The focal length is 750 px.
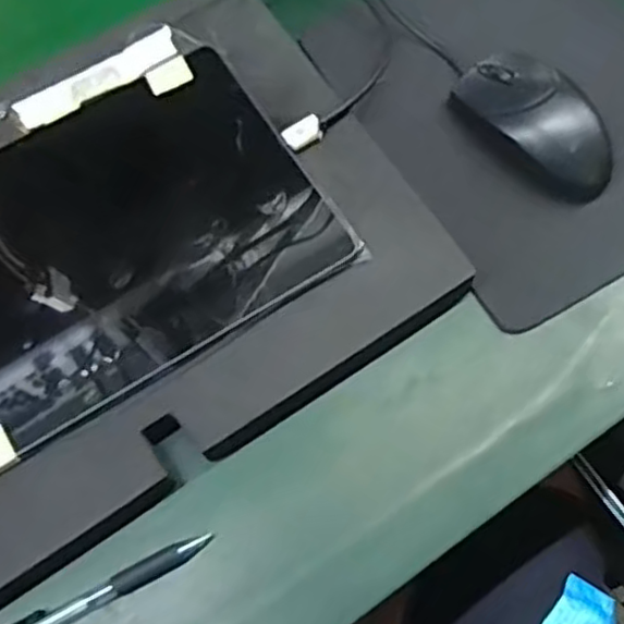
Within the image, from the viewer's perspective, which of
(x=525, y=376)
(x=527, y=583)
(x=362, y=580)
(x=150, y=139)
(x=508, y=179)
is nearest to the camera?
(x=362, y=580)

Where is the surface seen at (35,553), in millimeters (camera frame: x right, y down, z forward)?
(-136, 121, 379)

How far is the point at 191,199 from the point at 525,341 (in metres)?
0.478

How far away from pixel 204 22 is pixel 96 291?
376mm

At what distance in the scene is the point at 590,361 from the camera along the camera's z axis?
1.386 ft

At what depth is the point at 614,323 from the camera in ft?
1.414

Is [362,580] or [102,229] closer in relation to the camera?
[362,580]

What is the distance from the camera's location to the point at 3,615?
393mm

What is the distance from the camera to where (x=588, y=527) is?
594 millimetres

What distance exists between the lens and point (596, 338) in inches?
16.88

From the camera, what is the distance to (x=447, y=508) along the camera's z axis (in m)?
0.390

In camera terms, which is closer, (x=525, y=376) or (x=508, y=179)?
(x=525, y=376)

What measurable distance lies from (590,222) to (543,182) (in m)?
0.039

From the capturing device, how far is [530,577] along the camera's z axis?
0.552 m

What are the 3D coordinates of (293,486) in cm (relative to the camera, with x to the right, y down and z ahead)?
(-1.0, 9.5, 40.4)

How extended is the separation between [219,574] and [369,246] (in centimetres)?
19.9

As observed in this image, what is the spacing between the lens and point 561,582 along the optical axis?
1.782 feet

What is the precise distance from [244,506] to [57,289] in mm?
383

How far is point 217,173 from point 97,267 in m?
0.155

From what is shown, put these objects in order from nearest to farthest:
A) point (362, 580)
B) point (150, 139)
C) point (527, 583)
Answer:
point (362, 580) < point (527, 583) < point (150, 139)

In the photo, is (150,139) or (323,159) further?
(150,139)

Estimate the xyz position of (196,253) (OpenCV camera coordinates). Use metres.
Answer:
(-0.122, -0.061, 0.853)

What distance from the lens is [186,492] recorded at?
1.349 feet
